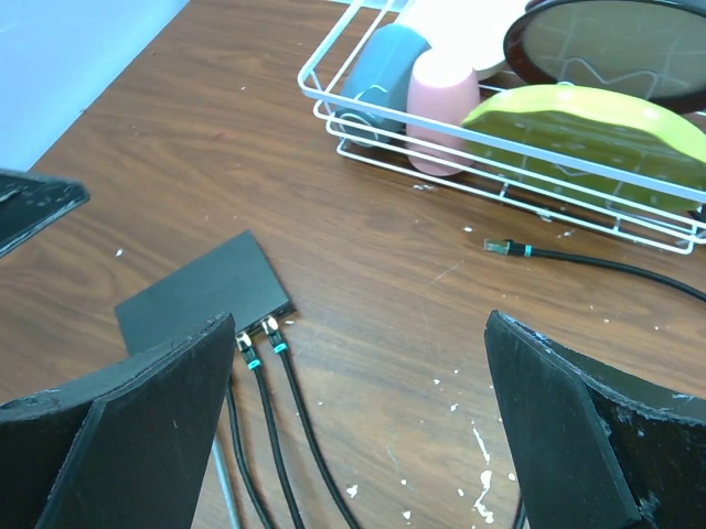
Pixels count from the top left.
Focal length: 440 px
Is pixel (x=445, y=260) or pixel (x=172, y=463) the nearer one?

pixel (x=172, y=463)

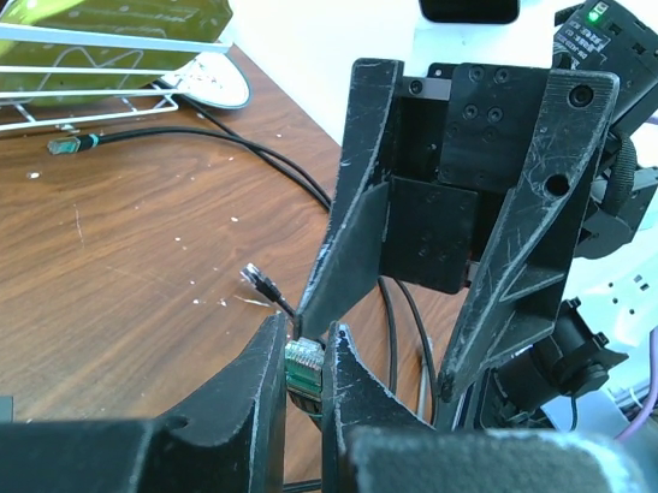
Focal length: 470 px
Is pixel (x=425, y=65) or pixel (x=47, y=166) the nearer one?

pixel (x=425, y=65)

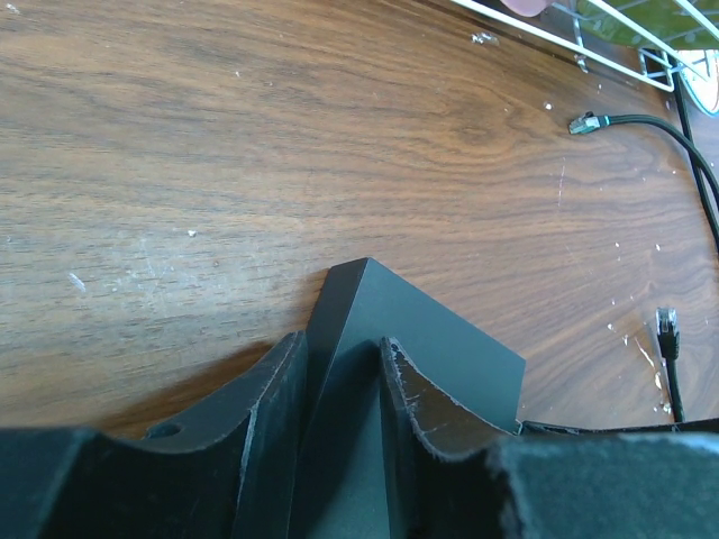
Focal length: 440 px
Is pixel (x=334, y=21) or pixel (x=285, y=395) the nearer one?

pixel (x=285, y=395)

